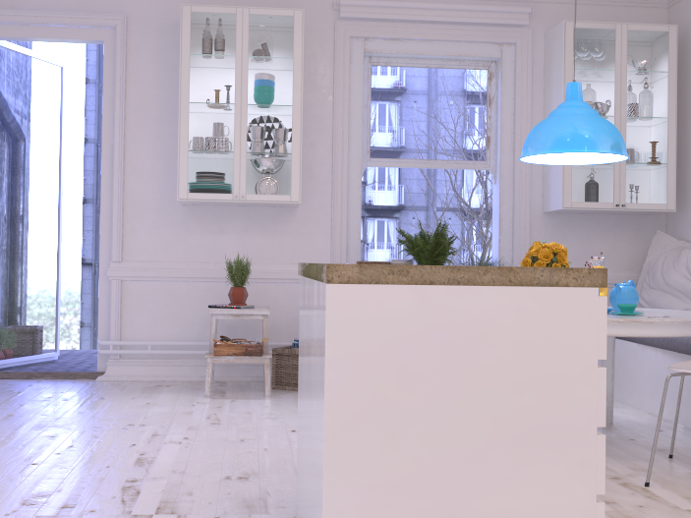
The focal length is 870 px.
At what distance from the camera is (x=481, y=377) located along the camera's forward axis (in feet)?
6.55

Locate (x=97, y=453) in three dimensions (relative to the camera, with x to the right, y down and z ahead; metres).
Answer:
(-1.07, 0.84, 3.76)

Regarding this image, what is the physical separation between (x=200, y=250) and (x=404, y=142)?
170 centimetres

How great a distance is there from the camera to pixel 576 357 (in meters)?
2.02

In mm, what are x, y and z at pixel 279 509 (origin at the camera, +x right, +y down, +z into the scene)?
(-225, 854, 2977)

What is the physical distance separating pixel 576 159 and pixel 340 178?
1.90 m

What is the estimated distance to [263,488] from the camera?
326cm

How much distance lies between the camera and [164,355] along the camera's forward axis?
6117 mm

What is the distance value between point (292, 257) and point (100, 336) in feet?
4.79

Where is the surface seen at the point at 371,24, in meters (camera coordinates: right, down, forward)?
(0.18, -1.70, 6.27)

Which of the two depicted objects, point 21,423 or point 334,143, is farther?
point 334,143

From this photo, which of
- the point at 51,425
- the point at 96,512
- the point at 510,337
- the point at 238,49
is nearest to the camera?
the point at 510,337

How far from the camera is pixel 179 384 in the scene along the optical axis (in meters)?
5.88

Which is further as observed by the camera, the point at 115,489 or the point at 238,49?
the point at 238,49

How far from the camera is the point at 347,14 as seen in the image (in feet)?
20.2

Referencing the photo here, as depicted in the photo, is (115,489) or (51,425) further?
(51,425)

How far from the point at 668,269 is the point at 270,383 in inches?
113

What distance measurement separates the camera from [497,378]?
2003 mm

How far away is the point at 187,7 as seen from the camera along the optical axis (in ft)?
18.9

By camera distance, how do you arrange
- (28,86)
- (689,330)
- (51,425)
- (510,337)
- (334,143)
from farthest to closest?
(28,86), (334,143), (51,425), (689,330), (510,337)

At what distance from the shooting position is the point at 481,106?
21.4 feet

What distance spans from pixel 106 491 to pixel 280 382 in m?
2.63

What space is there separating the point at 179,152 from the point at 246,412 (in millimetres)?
1876
